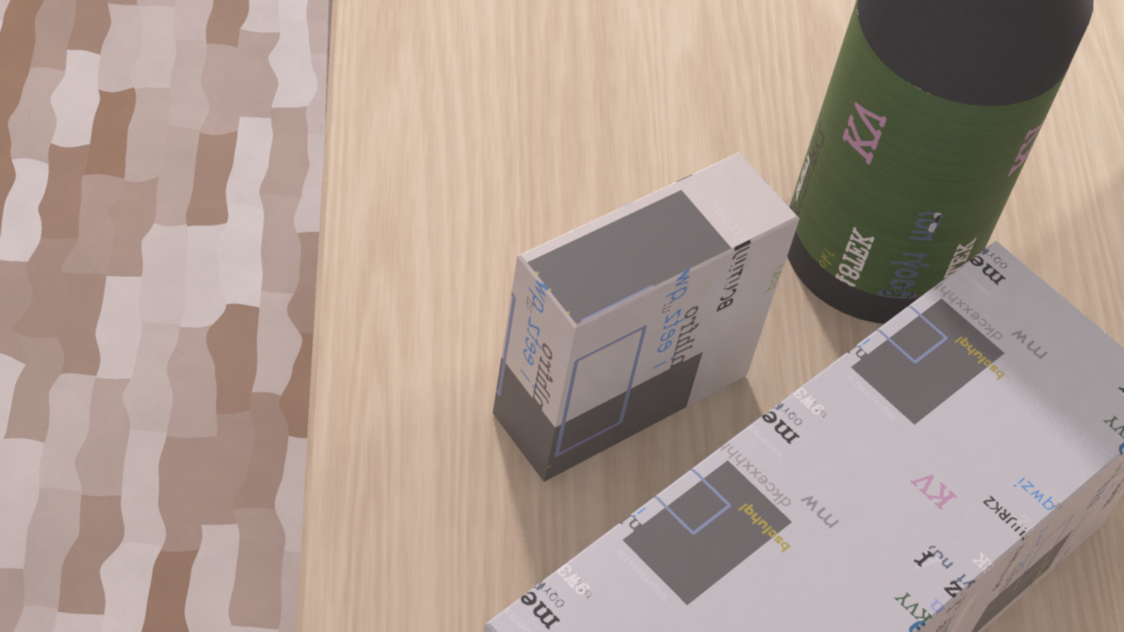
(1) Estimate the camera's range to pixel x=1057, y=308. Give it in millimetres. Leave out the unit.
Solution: 599
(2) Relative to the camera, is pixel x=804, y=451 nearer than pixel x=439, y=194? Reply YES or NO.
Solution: YES
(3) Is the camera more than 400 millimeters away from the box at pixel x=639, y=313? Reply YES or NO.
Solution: YES
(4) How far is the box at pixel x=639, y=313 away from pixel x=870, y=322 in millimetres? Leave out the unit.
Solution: 132
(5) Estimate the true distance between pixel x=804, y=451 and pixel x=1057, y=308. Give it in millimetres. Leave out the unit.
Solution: 99
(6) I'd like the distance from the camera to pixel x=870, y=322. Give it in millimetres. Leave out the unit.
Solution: 683
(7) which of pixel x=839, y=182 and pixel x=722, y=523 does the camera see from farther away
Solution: pixel x=839, y=182
